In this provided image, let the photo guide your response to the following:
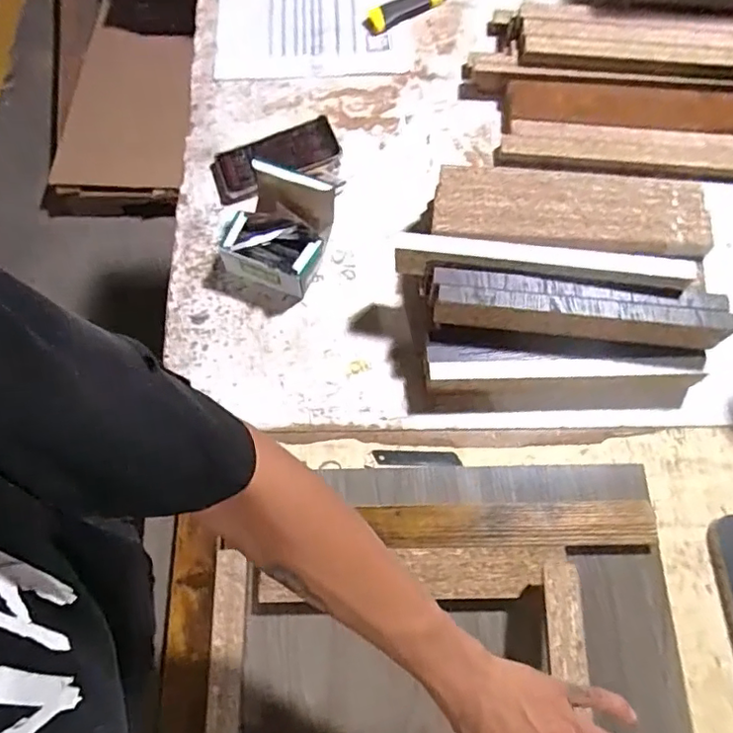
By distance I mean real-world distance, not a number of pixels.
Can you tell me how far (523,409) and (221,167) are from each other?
0.51 meters

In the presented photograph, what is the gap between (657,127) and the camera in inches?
31.75

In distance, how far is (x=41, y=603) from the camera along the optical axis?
0.28m

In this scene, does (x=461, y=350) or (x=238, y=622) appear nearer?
(x=238, y=622)

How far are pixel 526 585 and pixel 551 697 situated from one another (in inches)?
6.17

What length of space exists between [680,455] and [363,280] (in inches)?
16.98

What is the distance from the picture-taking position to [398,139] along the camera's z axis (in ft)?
2.75

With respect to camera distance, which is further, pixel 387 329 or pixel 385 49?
pixel 385 49

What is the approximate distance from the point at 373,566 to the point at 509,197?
1.592 ft

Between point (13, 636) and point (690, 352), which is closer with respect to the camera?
point (13, 636)

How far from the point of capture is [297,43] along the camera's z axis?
0.89 metres

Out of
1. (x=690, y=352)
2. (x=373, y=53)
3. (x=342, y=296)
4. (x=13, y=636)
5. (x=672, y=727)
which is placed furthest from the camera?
(x=373, y=53)

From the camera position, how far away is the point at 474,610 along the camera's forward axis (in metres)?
0.57

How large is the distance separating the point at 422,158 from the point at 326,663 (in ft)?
2.14

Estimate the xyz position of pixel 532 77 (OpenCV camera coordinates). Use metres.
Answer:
(0.227, -0.392, 0.821)

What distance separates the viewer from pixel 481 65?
0.84 m

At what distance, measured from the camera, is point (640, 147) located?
31.25 inches

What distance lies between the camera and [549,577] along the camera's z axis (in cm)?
52.6

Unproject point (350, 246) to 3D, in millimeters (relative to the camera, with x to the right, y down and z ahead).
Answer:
(-22, -153, 762)

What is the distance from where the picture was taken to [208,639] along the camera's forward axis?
54.5 cm

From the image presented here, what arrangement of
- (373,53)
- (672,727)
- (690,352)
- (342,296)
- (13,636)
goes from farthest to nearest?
(373,53) > (342,296) > (690,352) > (672,727) > (13,636)

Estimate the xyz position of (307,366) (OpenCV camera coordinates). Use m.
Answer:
(-0.072, 0.003, 0.705)

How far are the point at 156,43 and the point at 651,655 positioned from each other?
6.079ft
